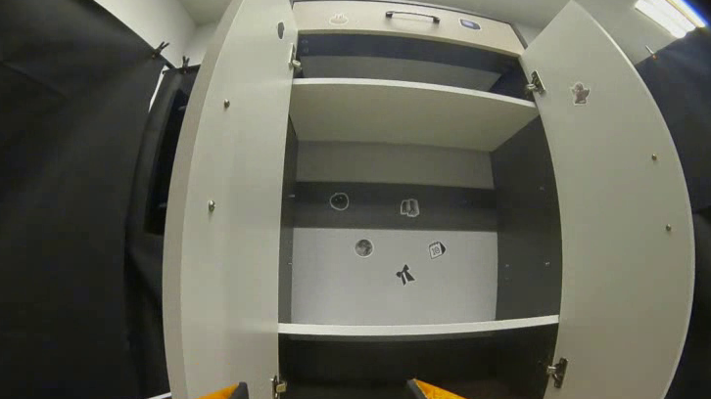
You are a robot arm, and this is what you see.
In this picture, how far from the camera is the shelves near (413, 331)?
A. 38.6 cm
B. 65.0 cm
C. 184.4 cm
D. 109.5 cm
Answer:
A
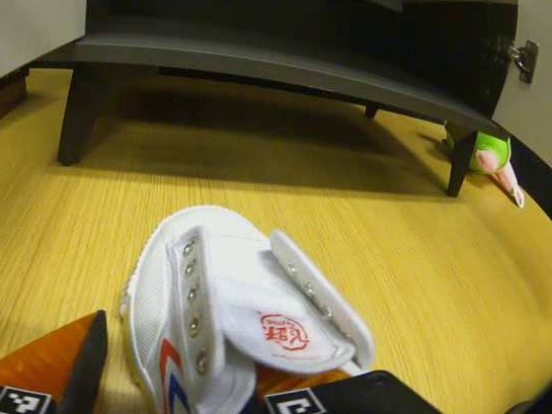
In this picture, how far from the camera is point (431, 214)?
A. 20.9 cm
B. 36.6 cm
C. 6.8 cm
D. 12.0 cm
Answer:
B
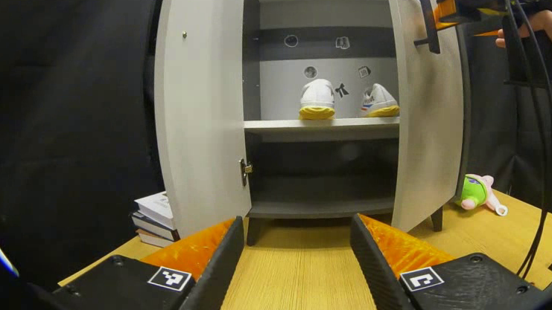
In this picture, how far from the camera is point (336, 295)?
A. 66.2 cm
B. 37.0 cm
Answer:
B
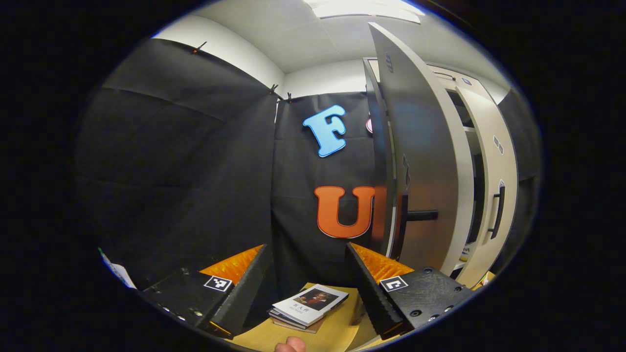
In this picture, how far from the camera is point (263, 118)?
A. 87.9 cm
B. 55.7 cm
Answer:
A
